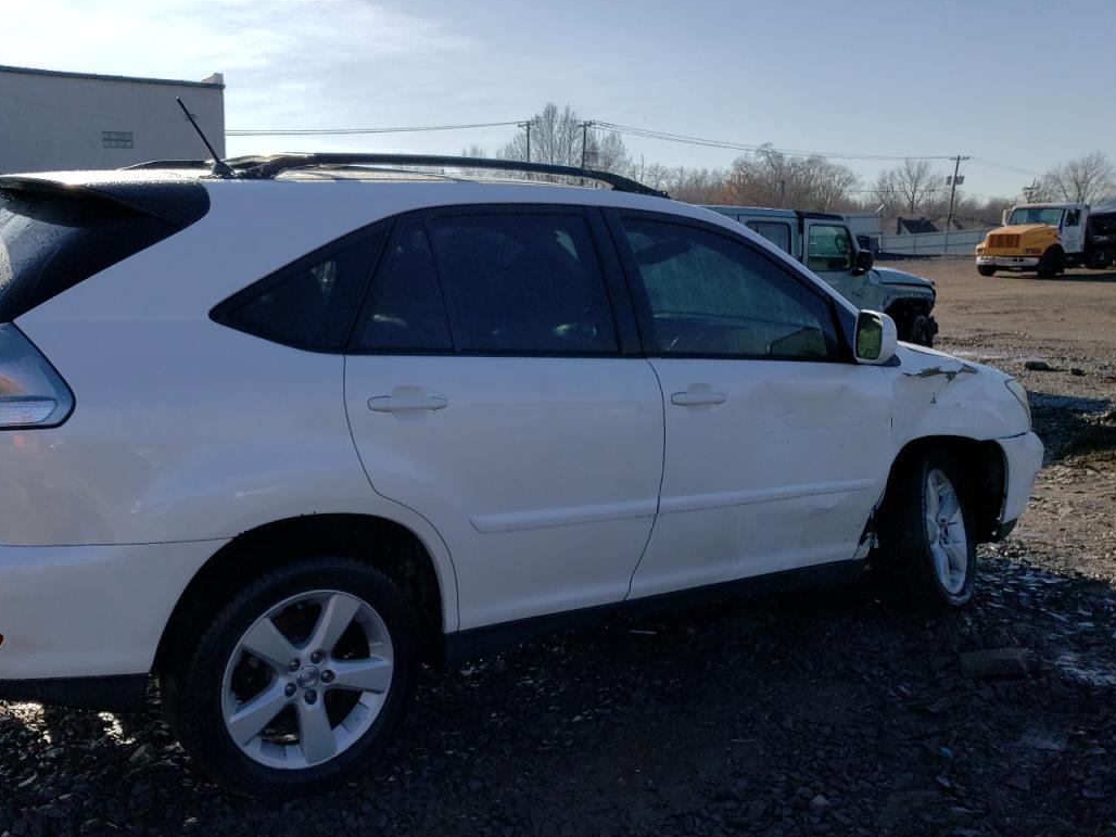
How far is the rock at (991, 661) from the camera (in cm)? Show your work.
Opposite edges: (960, 664), (1031, 663)
True span ≈ 26.7 cm
Span in pixels = √((1031 − 960)² + (664 − 663)²) = 71 px
Focal length ≈ 1120 px
Distance = focal length × true span / span in pixels = 1120 × 26.7 / 71 = 421.2 cm
